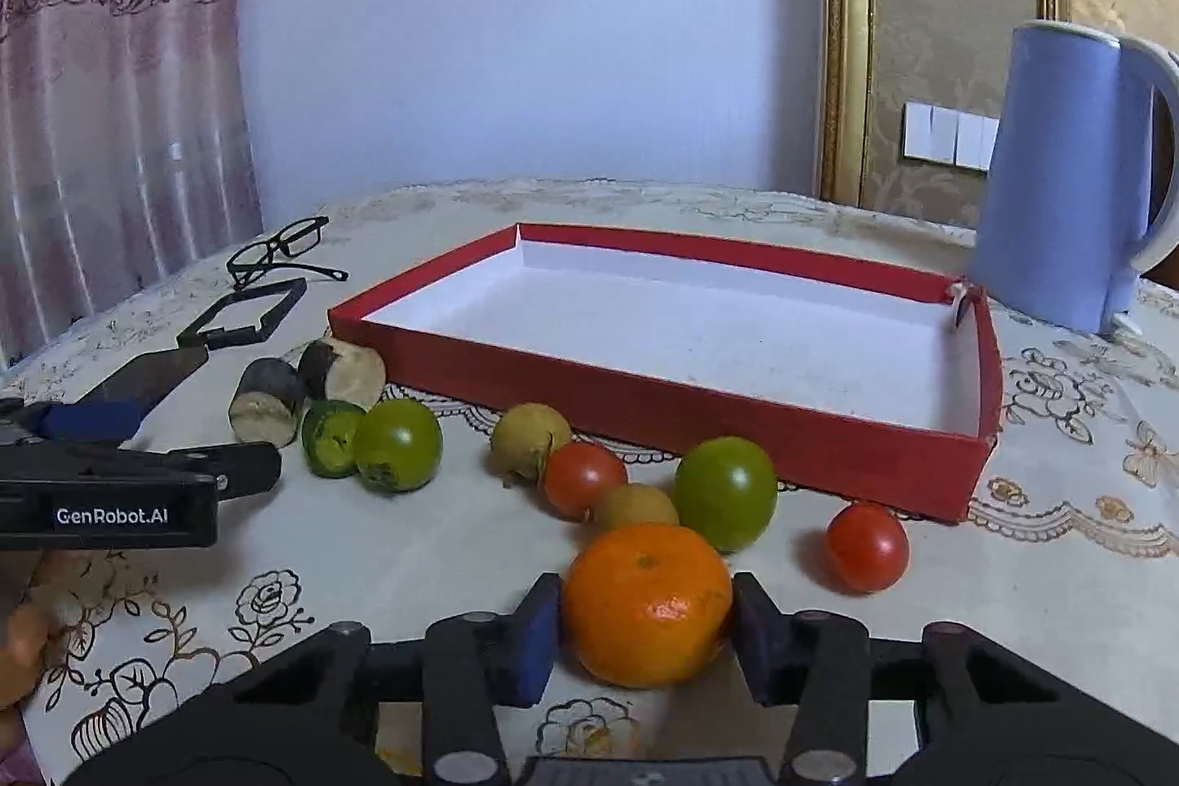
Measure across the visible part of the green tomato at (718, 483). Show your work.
Actual span ~ 3.4 cm
Edge pixels: (683, 456), (770, 523)
Span in the image = sqrt((770 - 683)**2 + (523 - 456)**2) = 110 px
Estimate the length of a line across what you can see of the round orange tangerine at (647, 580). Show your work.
Actual span ~ 3.8 cm
Edge pixels: (647, 521), (647, 689)
Span in the image = 689 - 521 = 168 px
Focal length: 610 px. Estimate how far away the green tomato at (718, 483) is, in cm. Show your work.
Depth = focal length * actual span / span in the image = 610 * 3.4 / 110 = 18.9 cm
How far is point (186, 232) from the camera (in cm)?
100.2
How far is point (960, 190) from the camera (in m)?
0.829
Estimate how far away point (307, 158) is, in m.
1.078
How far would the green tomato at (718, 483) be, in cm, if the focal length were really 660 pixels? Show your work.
Depth = focal length * actual span / span in the image = 660 * 3.4 / 110 = 20.4 cm
